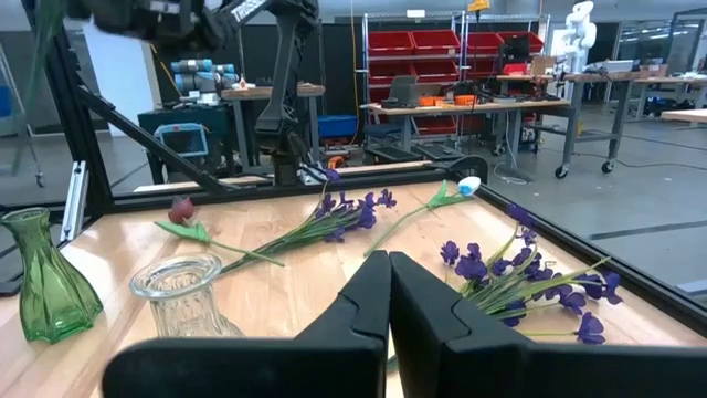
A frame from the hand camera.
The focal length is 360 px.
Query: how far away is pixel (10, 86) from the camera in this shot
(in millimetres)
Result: 3876 millimetres
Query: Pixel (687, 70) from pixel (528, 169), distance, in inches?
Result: 138 inches
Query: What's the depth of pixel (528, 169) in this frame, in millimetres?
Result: 3586 millimetres
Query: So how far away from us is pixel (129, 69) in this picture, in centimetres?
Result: 440 centimetres
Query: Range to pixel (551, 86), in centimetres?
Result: 349 centimetres
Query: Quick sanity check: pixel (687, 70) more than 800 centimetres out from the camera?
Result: no
